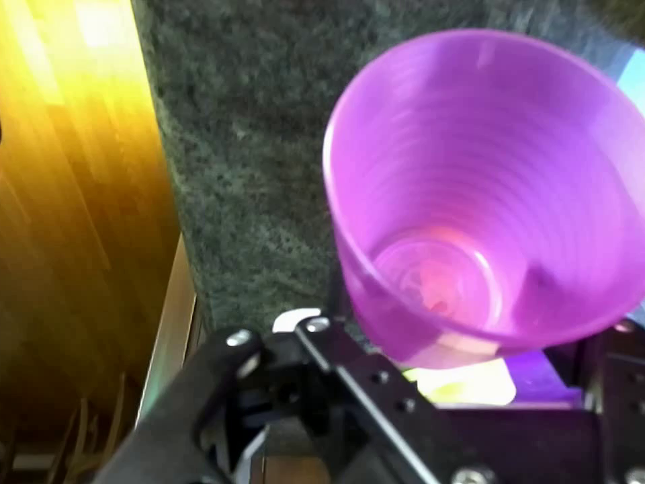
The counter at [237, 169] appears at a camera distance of 12 inches.
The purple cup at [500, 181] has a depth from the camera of 6 inches.
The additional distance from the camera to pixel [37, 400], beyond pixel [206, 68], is 87 inches.
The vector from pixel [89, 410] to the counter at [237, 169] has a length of 106 inches.
